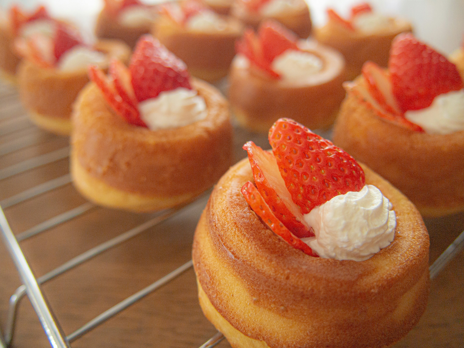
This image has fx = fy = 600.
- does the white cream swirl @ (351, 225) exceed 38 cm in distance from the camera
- No.
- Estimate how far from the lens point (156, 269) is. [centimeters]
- Around 24 cm.
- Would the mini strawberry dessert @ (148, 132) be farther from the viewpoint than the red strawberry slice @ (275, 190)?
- Yes.
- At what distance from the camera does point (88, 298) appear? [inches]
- Somewhere near 9 in.
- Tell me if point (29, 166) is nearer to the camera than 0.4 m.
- Yes.
